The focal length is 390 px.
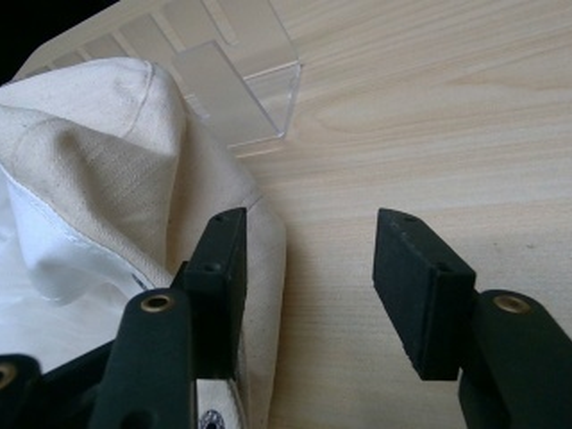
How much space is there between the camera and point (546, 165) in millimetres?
144

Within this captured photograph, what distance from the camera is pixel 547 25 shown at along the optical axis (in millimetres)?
177

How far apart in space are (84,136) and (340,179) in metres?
0.11

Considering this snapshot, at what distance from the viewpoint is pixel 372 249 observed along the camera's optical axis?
15.9 cm

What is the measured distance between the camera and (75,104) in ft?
0.55

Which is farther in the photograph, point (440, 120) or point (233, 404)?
point (440, 120)

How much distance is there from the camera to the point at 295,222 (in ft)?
0.61

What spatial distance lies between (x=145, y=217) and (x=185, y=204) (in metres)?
0.02

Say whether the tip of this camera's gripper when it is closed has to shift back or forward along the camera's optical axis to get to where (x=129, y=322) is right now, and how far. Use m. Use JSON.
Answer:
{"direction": "back", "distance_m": 0.049}

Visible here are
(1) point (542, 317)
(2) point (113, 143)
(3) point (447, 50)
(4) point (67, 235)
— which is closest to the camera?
(1) point (542, 317)

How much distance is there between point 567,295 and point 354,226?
0.08 m

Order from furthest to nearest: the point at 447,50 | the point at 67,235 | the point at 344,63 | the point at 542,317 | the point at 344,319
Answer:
the point at 344,63 → the point at 447,50 → the point at 344,319 → the point at 67,235 → the point at 542,317

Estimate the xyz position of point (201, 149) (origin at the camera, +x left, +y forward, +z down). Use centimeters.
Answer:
(3.6, 16.6, -2.8)

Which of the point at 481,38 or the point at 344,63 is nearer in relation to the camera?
the point at 481,38

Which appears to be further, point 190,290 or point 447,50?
point 447,50

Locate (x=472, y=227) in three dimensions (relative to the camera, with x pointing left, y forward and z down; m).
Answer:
(-0.069, 0.144, 0.005)

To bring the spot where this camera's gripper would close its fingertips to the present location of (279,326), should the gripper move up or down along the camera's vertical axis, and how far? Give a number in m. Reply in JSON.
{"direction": "down", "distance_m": 0.040}

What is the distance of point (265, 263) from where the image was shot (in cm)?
15.7

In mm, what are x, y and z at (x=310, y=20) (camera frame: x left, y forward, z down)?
(-17, 274, -137)

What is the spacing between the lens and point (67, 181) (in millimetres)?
110

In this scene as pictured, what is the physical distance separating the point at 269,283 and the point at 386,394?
5.7cm

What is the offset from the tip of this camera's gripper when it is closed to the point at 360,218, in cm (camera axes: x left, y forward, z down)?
(-2.5, 5.6, -0.4)

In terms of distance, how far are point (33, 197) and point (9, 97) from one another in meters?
0.11

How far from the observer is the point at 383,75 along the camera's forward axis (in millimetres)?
209

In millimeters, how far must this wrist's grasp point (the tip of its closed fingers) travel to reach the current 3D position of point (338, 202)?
70

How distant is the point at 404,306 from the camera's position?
83mm
